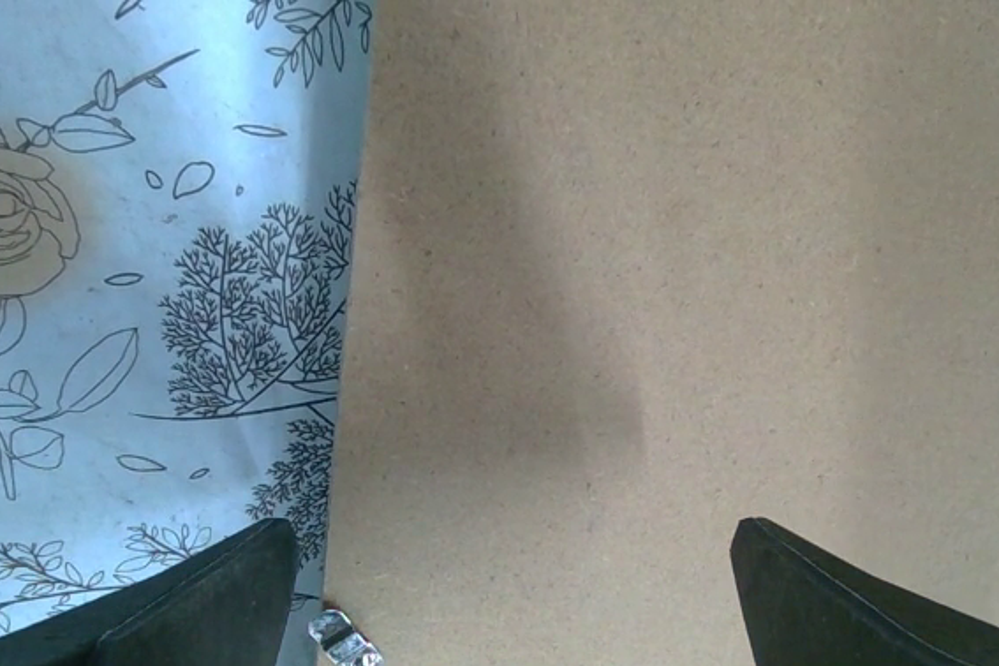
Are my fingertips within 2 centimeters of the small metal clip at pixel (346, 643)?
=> No.
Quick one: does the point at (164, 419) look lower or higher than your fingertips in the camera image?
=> Higher.
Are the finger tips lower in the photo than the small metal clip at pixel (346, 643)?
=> No.
